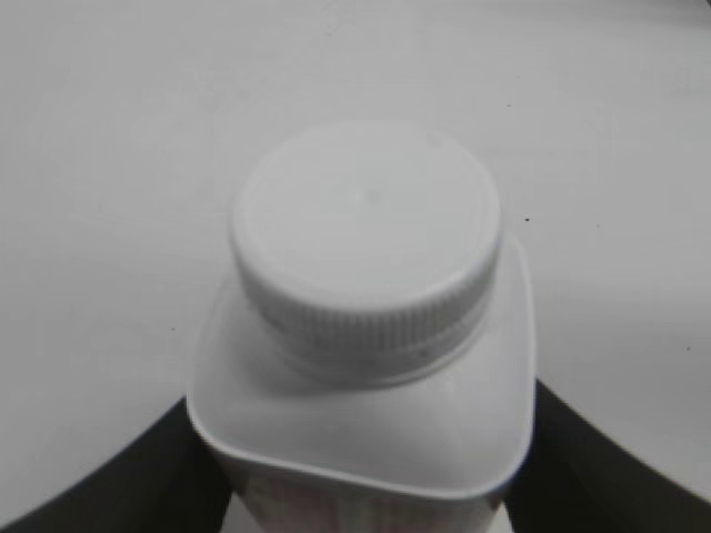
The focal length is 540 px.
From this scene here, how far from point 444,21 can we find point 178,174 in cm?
15.6

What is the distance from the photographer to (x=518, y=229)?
0.200m

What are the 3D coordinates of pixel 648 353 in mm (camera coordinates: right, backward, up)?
(91, -173, -32)

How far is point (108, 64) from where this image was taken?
0.860ft

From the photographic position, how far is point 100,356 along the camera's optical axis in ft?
0.577

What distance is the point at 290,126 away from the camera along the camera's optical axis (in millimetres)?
238

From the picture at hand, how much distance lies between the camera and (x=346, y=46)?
0.886ft

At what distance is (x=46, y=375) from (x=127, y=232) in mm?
57

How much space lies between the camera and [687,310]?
0.183m

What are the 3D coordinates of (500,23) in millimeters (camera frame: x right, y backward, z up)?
(71, -277, 115)

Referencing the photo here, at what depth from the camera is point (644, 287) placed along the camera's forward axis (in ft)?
0.614

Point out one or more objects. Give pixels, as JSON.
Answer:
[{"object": "cap", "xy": [367, 228]}]

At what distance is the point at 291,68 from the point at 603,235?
0.519 feet

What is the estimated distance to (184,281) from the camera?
192 mm

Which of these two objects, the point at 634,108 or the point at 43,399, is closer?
the point at 43,399

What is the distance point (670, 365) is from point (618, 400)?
0.022m

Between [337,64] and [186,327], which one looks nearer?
[186,327]
